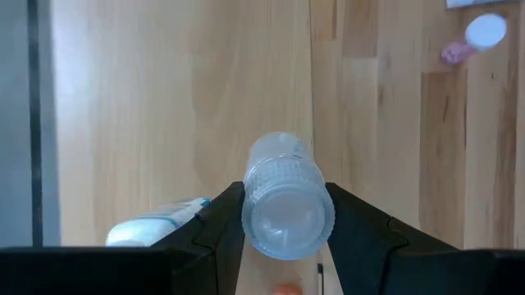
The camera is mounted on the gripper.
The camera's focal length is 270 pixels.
Which side of the small pink bottle at <486, 31>, right or left as the camera sees it, would you poke so that it slides farther from the labelled bottle at <289, 213>?
left
Moving the center of a region of interest from the labelled bottle at <289, 213> over to the small pink bottle at <486, 31>, is the horizontal move to the right or left?
right
